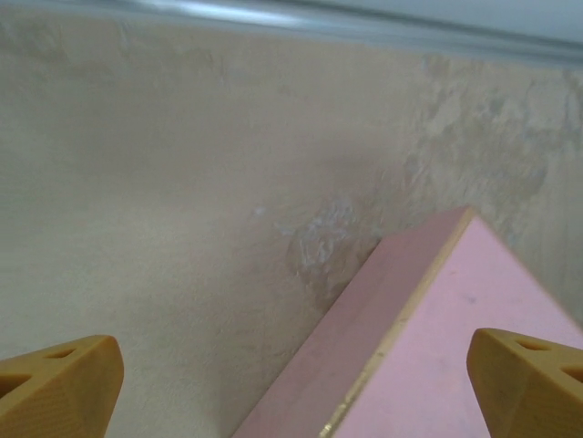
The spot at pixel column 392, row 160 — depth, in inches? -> 9.5 in.
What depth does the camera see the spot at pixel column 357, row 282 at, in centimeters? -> 20.0 cm.
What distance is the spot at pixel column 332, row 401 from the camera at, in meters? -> 0.126 m.
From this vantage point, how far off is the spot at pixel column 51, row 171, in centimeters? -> 16.8 cm.
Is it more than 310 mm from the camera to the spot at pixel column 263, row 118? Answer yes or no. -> No.
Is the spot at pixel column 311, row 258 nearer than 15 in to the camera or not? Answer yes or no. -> Yes.
